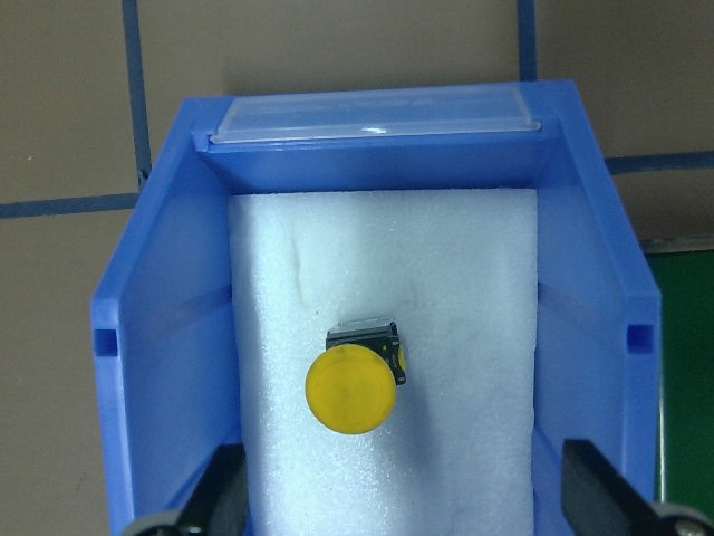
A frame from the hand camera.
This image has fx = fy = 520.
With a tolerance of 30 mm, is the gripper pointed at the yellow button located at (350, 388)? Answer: yes
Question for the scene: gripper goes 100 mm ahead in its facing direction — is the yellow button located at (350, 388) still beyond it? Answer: no
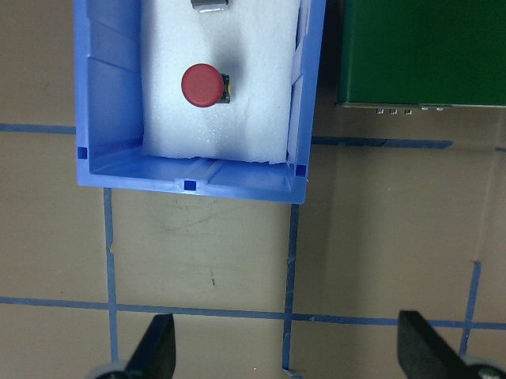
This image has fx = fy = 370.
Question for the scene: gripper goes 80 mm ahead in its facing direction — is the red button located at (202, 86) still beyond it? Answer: yes
